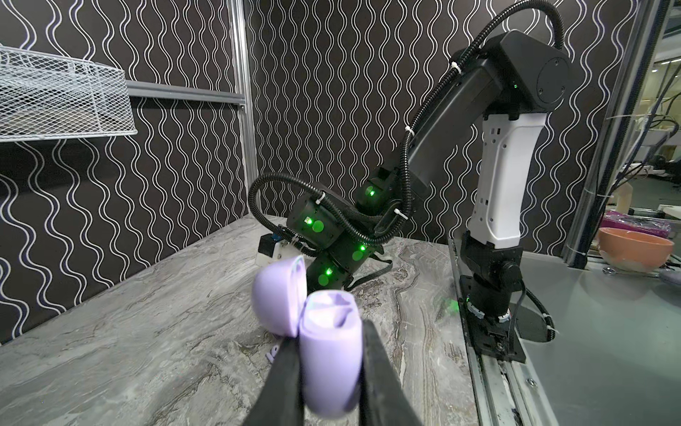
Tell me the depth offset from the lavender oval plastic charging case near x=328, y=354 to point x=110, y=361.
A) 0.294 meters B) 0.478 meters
A
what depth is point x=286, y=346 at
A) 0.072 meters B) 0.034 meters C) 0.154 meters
A
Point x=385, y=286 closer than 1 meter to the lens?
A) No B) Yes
B
